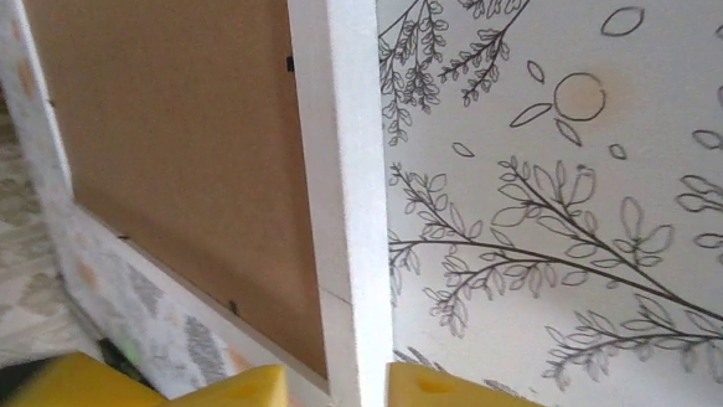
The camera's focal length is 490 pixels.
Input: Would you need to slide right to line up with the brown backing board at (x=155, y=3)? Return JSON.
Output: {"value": false}
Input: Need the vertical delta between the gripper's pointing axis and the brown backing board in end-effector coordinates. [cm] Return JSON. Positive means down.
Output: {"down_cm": -6.2}
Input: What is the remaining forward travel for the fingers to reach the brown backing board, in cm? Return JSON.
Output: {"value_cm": 13.8}
